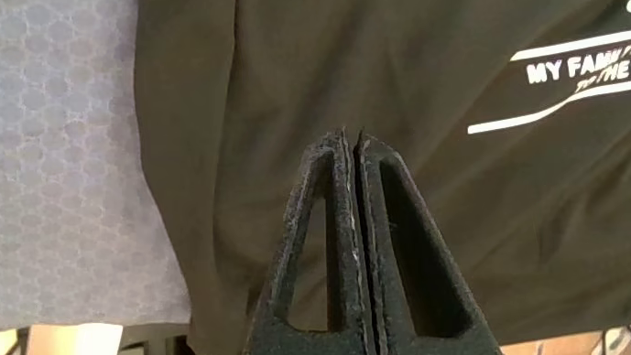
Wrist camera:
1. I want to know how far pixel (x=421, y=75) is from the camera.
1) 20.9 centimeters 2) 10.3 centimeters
1
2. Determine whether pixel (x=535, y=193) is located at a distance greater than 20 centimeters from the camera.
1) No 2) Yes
2
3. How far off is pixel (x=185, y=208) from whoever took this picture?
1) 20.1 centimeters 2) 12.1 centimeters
1
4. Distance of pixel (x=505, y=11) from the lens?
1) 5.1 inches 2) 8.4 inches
2
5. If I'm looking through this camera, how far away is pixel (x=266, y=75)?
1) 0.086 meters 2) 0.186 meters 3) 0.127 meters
2
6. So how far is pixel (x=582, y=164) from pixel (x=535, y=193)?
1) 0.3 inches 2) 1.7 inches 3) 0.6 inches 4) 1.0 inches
4
